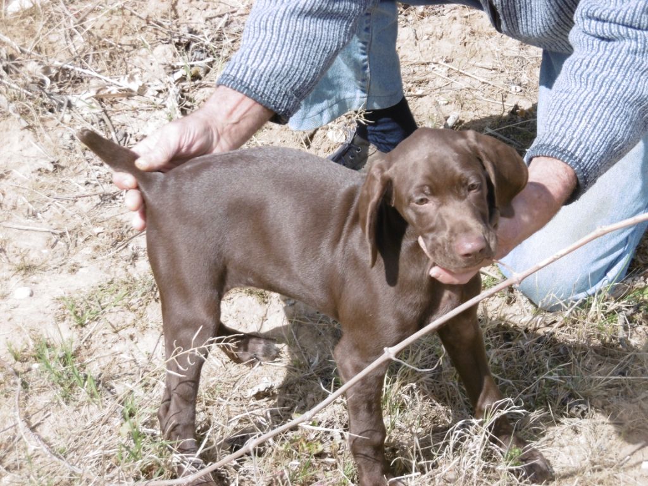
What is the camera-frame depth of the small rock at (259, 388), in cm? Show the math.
Edges: (248, 397), (272, 381)
Actual span parallel to the image plane: about 13.7 cm
Span in pixels = sqrt((272 - 248)^2 + (397 - 381)^2) = 29 px
Focal length: about 800 px
Distance from the camera = focal length * actual span / span in pixels = 800 * 13.7 / 29 = 377.9 cm
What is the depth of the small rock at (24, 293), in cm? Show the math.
Edges: (13, 294), (32, 291)
Actual span parallel to the image plane: about 10.3 cm
Span in pixels = sqrt((32 - 13)^2 + (294 - 291)^2) = 19 px
Distance from the camera = focal length * actual span / span in pixels = 800 * 10.3 / 19 = 433.7 cm
